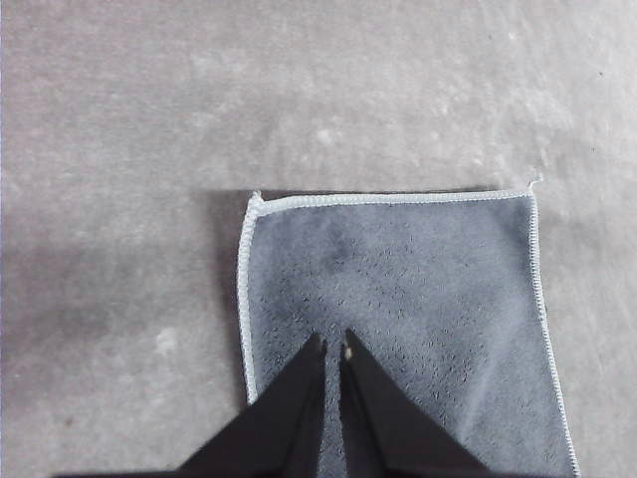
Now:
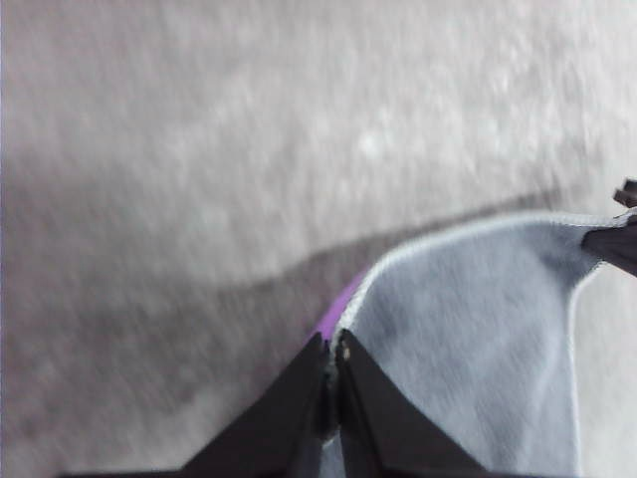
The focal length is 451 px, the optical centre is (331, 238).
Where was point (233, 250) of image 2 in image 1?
[228, 181]
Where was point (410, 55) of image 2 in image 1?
[355, 86]
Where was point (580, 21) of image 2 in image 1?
[525, 69]
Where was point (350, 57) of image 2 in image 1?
[309, 85]
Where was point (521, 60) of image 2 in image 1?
[459, 94]
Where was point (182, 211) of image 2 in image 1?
[198, 155]
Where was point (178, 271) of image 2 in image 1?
[195, 185]
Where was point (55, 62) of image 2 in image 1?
[136, 78]
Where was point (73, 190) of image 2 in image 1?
[142, 136]
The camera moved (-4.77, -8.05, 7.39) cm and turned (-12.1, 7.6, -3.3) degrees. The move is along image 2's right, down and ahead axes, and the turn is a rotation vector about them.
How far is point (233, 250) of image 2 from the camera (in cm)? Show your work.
Match in image 1: (228, 181)
Lens distortion: small
Without the rotation = (228, 181) rotated by (12.1, -7.6, 3.3) degrees = (162, 67)
Parallax in y = 67 − 250 = -183 px
Pixels from centre = 67 − 238 = -171 px
Depth = (focal length × move down − pixels from centre × move ahead) / parallax = (451 × (-8.05) − (-171) × 7.39) / (-183) = (-3630.55 − (-1263.69)) / (-183) = -2366.86 / (-183) = 12.9 cm
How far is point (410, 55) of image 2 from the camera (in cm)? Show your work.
Match in image 1: (355, 86)
Lens distortion: small
Without the rotation = (355, 86) rotated by (12.1, -7.6, 3.3) degrees = (307, -30)
Parallax in x = 307 − 410 = -103 px
Pixels from centre = 307 − 331 = -24 px
Depth = (focal length × move right − pixels from centre × move ahead) / parallax = (451 × (-4.77) − (-24) × 7.39) / (-103) = (-2151.27 − (-177.36)) / (-103) = -1973.91 / (-103) = 19.2 cm
